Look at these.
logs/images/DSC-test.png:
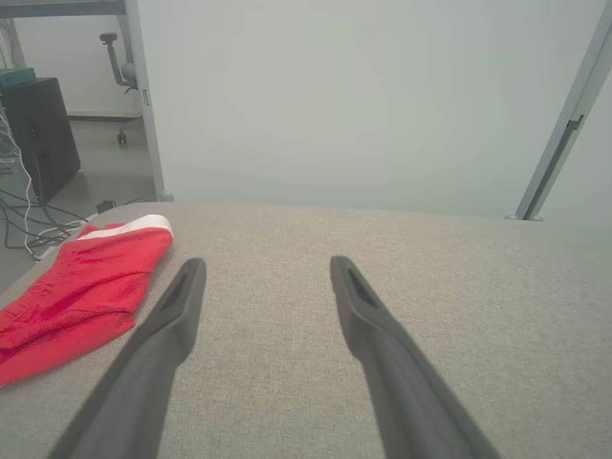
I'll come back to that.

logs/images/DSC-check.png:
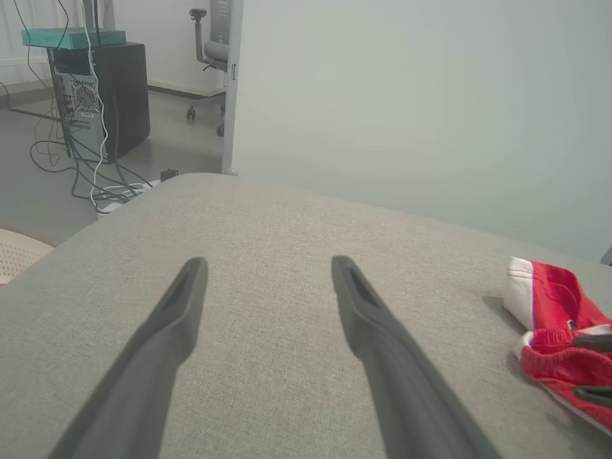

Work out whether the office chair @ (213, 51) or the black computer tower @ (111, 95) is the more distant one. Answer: the office chair
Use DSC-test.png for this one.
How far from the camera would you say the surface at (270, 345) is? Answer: 27.7 cm
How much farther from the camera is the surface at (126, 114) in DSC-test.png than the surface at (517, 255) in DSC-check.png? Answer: 215.1 cm
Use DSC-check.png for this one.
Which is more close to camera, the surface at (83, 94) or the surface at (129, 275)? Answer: the surface at (129, 275)
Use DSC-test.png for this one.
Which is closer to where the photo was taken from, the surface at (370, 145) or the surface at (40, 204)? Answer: the surface at (370, 145)
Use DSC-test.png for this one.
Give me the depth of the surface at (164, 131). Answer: 78.2 cm
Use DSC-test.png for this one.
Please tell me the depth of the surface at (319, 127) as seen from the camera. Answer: 77.9 cm
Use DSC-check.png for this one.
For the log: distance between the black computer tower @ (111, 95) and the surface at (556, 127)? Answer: 151.9 cm
